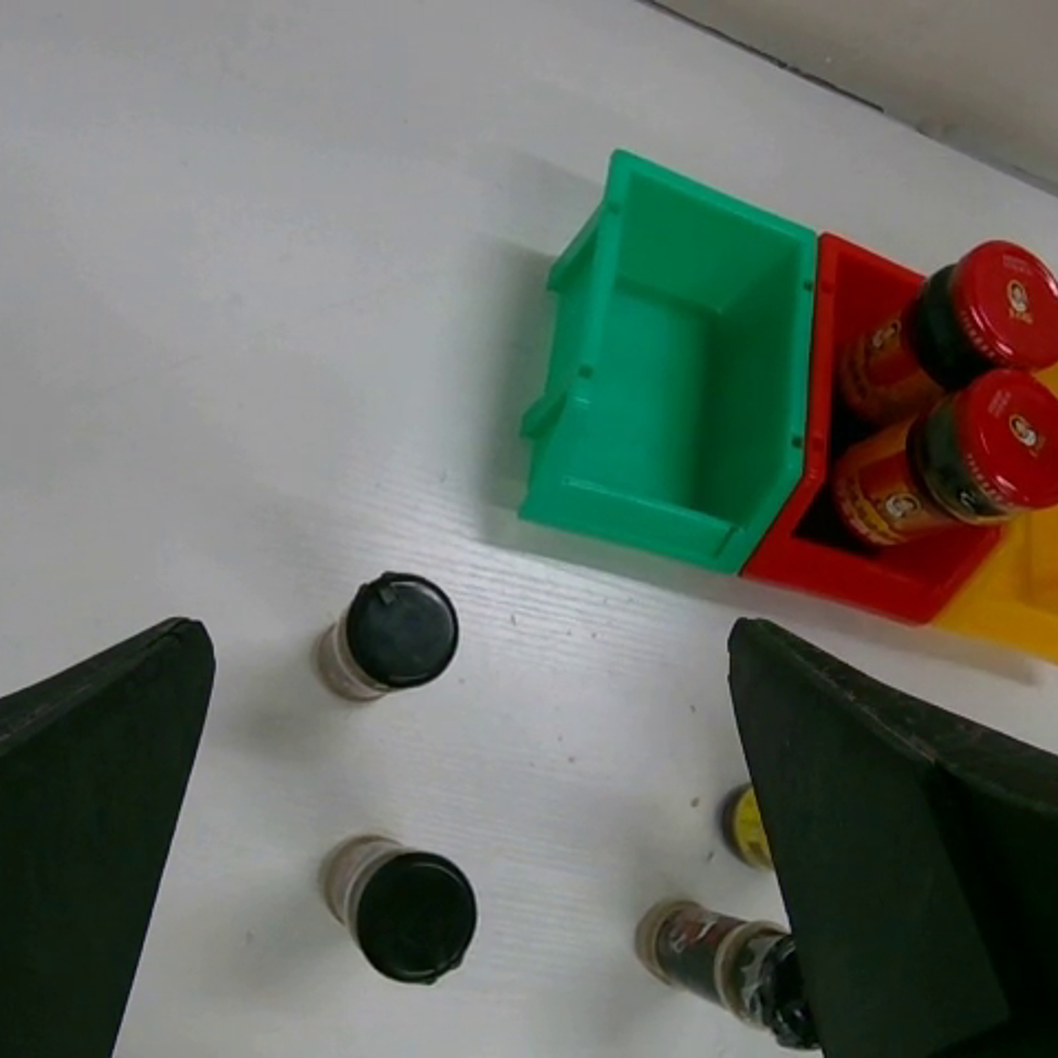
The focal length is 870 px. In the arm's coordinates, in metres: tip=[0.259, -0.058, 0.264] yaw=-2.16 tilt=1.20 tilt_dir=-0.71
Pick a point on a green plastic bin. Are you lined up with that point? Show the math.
Green plastic bin: at (664, 428)
Where the gripper would land if lowered vertically: (311, 738)
Error right in the picture ~ 0.181 m
Error up in the picture ~ 0.170 m
Picture right, in the arm's axes = (cos(yaw), sin(yaw)) = (cos(-2.16), sin(-2.16)) = (-0.556, -0.831)
Picture up, in the arm's axes = (-sin(yaw), cos(yaw)) = (0.831, -0.556)
Move = error right * picture right + error up * picture up = 0.181 * (-0.556, -0.831) + 0.170 * (0.831, -0.556) = (0.041, -0.245) m
New position = tip + move = (0.259, -0.058) + (0.041, -0.245) = (0.300, -0.303) m
Length of the move = sqrt(0.041**2 + (-0.245)**2) = 0.248 m
Lined up (within 0.02 m)? 0.248 >= 0.02, so no
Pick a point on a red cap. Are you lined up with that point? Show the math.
Red cap: at (1008, 298)
Where the gripper would land if lowered vertically: (311, 738)
Error right in the picture ~ 0.288 m
Error up in the picture ~ 0.192 m
Picture right, in the arm's axes = (cos(yaw), sin(yaw)) = (cos(-2.16), sin(-2.16)) = (-0.556, -0.831)
Picture up, in the arm's axes = (-sin(yaw), cos(yaw)) = (0.831, -0.556)
Move = error right * picture right + error up * picture up = 0.288 * (-0.556, -0.831) + 0.192 * (0.831, -0.556) = (-0.001, -0.346) m
New position = tip + move = (0.259, -0.058) + (-0.001, -0.346) = (0.258, -0.404) m
Length of the move = sqrt((-0.001)**2 + (-0.346)**2) = 0.346 m
Lined up (within 0.02 m)? 0.346 >= 0.02, so no
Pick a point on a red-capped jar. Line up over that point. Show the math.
Red-capped jar: at (988, 457)
Where the gripper would land if lowered vertically: (311, 738)
Error right in the picture ~ 0.261 m
Error up in the picture ~ 0.111 m
Picture right, in the arm's axes = (cos(yaw), sin(yaw)) = (cos(-2.16), sin(-2.16)) = (-0.556, -0.831)
Picture up, in the arm's axes = (-sin(yaw), cos(yaw)) = (0.831, -0.556)
Move = error right * picture right + error up * picture up = 0.261 * (-0.556, -0.831) + 0.111 * (0.831, -0.556) = (-0.053, -0.279) m
New position = tip + move = (0.259, -0.058) + (-0.053, -0.279) = (0.206, -0.337) m
Length of the move = sqrt((-0.053)**2 + (-0.279)**2) = 0.284 m
Lined up already (within 0.02 m)? 0.284 >= 0.02, so no
